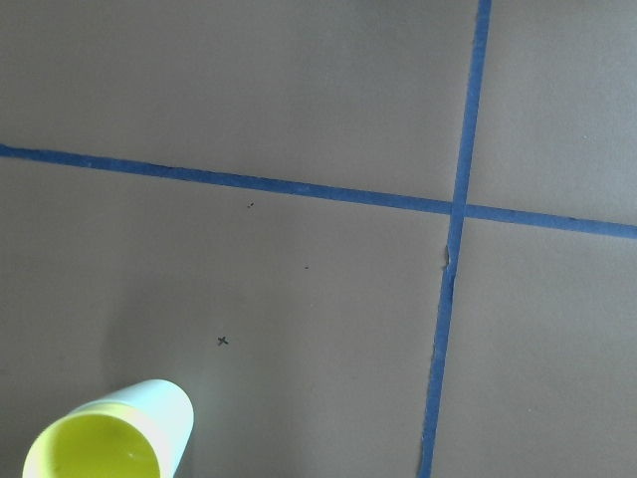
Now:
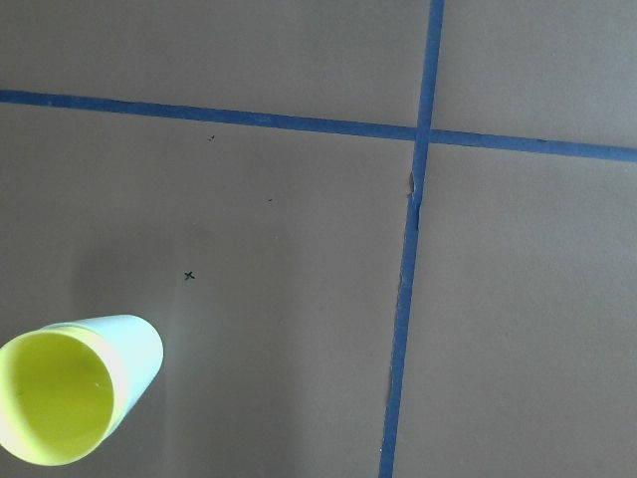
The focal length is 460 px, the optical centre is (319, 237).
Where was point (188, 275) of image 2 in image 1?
[221, 340]
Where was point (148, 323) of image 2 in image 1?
[180, 388]
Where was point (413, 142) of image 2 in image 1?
[449, 216]
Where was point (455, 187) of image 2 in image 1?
[488, 261]
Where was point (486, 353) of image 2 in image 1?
[516, 426]
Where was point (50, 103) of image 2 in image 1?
[90, 164]
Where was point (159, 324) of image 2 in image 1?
[190, 387]
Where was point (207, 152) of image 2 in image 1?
[246, 219]
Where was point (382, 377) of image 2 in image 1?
[413, 449]
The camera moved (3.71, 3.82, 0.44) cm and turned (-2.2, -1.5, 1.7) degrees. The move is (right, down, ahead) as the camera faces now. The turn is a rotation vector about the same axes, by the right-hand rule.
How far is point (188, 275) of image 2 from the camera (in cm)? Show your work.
In image 1: (221, 340)
Lens distortion: small
Without the rotation = (221, 340) rotated by (2.2, 1.5, -1.7) degrees = (237, 324)
Parallax in x = 237 - 188 = 49 px
Pixels from centre = 237 - 319 = -82 px
Depth = (focal length · move right - pixels from centre · move ahead) / parallax = (460 · 3.71 - (-82) · 0.44) / 49 = (1706.6 - (-36.08)) / 49 = 1742.68 / 49 = 35.6 cm
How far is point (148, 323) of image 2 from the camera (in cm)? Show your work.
In image 1: (180, 388)
Lens distortion: small
Without the rotation = (180, 388) rotated by (2.2, 1.5, -1.7) degrees = (199, 371)
Parallax in x = 199 - 148 = 51 px
Pixels from centre = 199 - 319 = -120 px
Depth = (focal length · move right - pixels from centre · move ahead) / parallax = (460 · 3.71 - (-120) · 0.44) / 51 = (1706.6 - (-52.8)) / 51 = 1759.4 / 51 = 34.5 cm
